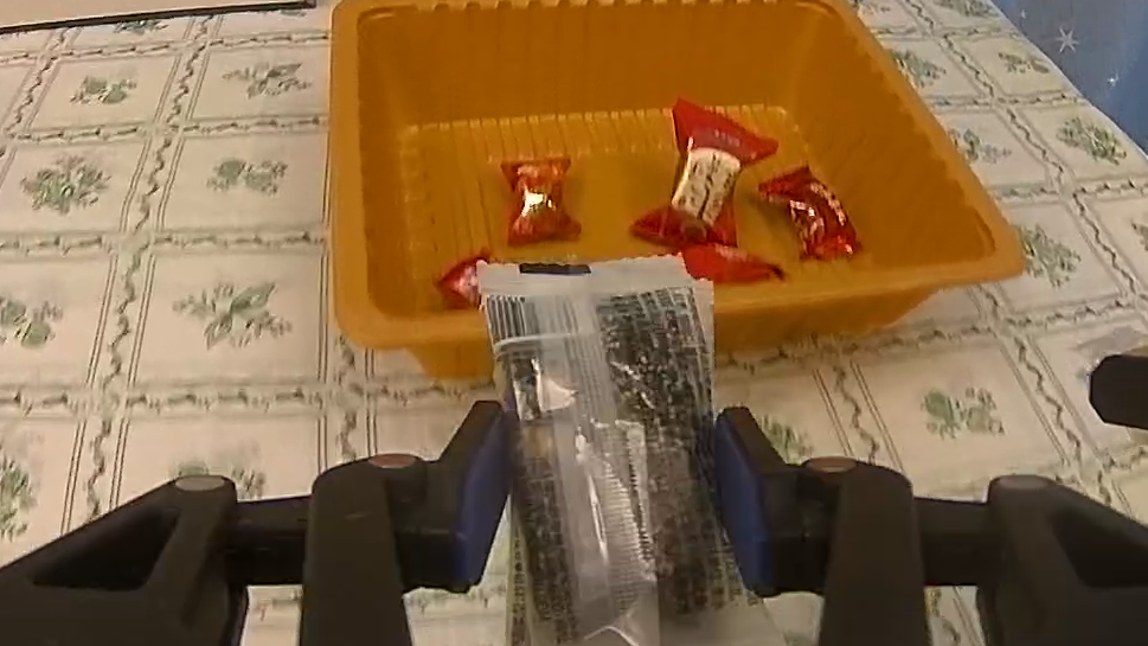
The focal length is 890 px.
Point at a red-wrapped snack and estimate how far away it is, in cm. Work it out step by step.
Pixel: (819, 217)
Edges: (783, 173), (841, 257)
Span in the image = √((841 − 783)² + (257 − 173)²) = 102 px
Actual span ≈ 5.1 cm
Depth = focal length × actual span ÷ span in the image = 890 × 5.1 ÷ 102 = 44.5 cm
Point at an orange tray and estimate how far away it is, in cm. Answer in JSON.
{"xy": [444, 83], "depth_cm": 44.1}
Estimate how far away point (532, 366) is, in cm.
14.9
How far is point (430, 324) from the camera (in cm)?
28.3
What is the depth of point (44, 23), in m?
0.49
